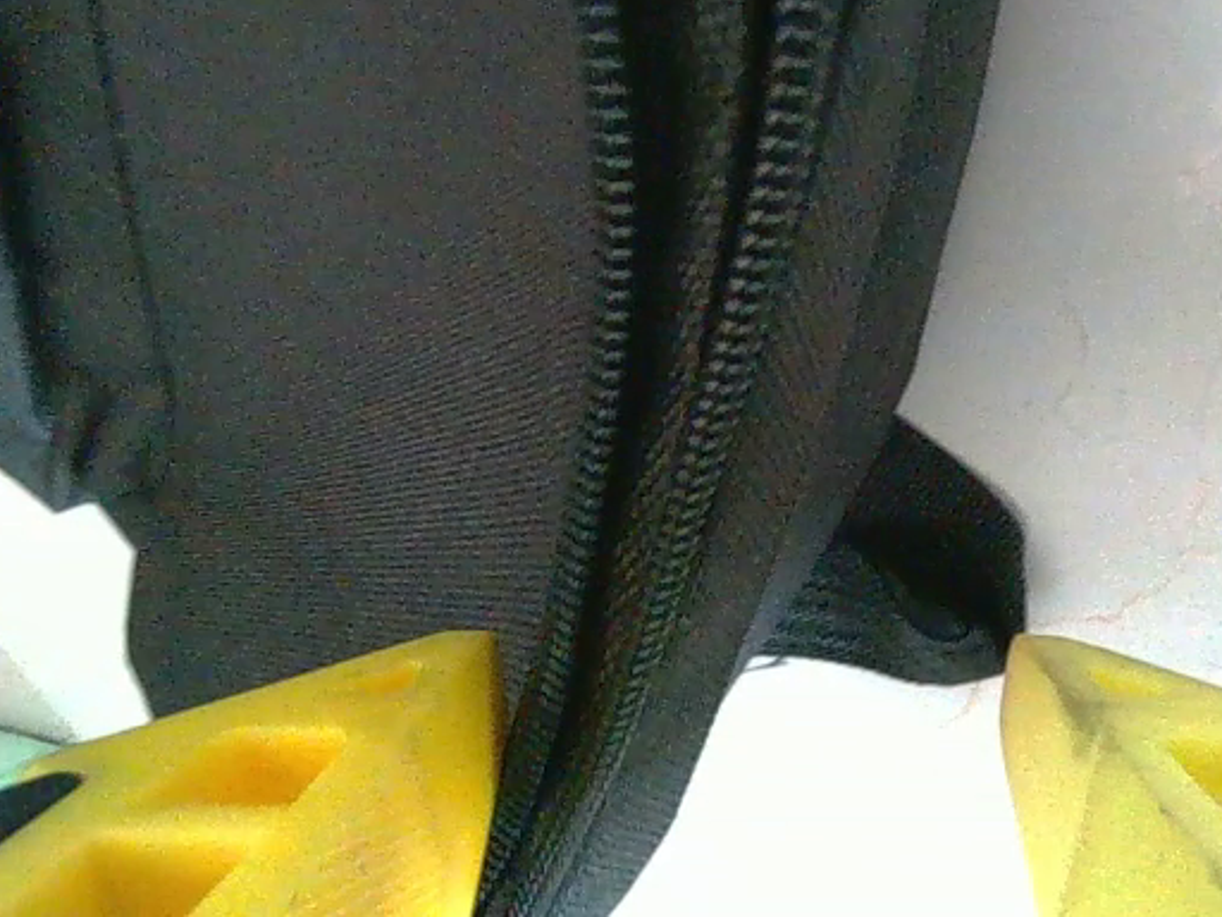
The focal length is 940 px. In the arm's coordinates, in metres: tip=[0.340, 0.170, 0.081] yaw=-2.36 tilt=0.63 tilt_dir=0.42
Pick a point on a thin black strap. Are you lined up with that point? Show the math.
Thin black strap: pixel (915, 593)
Spot straight below the gripper: (996, 466)
Gap right in the image ≈ -0.011 m
Gap up in the image ≈ -0.024 m
Image right, in the arm's axes = (cos(yaw), sin(yaw)) = (cos(-2.36), sin(-2.36)) = (-0.710, -0.704)
Image up, in the arm's axes = (-sin(yaw), cos(yaw)) = (0.704, -0.710)
Move = gap right × image right + gap up × image up = -0.011 × (-0.710, -0.704) + (-0.024) × (0.704, -0.710) = (-0.009, 0.025) m
Target = tip + move = (0.340, 0.170) + (-0.009, 0.025) = (0.331, 0.195) m
Length of the move = √((-0.009)² + 0.025²) = 0.027 m
Lined up (within 0.02 m)? 0.027 ≥ 0.02, so no
